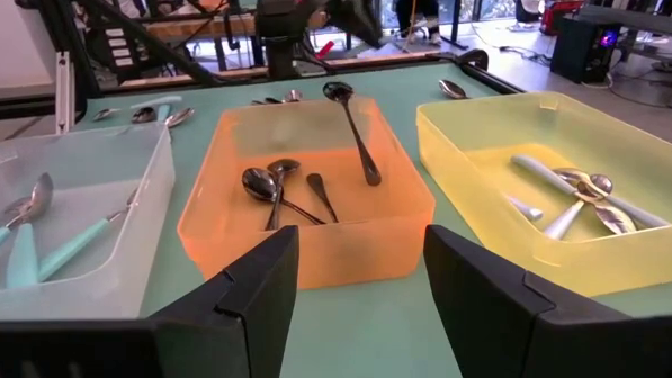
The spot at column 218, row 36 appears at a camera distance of 1.846 metres.
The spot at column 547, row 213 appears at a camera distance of 0.371 metres.
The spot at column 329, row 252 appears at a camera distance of 0.275 metres.
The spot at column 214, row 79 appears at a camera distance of 0.830 metres.
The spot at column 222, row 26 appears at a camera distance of 1.833 metres.
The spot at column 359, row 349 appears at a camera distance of 0.257 metres.
